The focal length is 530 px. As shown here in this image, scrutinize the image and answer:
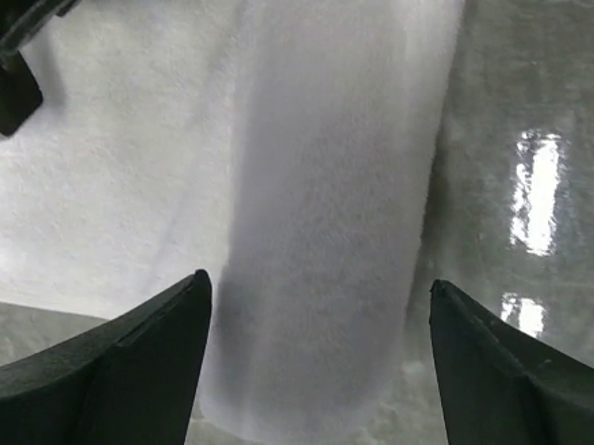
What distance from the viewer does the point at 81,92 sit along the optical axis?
0.721ft

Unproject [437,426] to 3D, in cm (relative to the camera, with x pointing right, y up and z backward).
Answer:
(5.9, -8.6, -21.7)

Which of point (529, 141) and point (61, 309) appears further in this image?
point (61, 309)

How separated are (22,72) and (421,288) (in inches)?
6.63

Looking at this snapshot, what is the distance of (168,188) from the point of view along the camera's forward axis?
22.0cm

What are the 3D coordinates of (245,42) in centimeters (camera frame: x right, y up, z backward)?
(-1.7, 6.1, -18.2)

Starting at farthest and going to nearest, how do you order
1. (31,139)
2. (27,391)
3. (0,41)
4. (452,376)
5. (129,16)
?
(31,139)
(129,16)
(0,41)
(452,376)
(27,391)

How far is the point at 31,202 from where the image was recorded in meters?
0.236

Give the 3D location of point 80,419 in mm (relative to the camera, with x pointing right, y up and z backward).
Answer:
(-31, -29, -79)

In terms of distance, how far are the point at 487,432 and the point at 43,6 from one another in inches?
5.72

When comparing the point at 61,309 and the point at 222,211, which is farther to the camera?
the point at 61,309

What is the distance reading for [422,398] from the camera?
0.216 metres

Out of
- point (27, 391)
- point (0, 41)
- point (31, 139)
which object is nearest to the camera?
point (27, 391)

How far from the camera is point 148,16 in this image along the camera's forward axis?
20.6 cm

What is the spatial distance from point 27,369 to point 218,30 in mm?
151

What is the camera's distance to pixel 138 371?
100 mm

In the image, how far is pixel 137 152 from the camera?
0.220 m

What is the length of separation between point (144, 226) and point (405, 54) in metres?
0.129

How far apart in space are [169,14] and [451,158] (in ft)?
0.391

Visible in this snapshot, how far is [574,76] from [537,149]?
27 millimetres

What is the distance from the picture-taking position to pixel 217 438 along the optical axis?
243mm

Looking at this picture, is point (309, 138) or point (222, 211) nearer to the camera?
point (309, 138)

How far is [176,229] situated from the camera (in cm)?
22.4
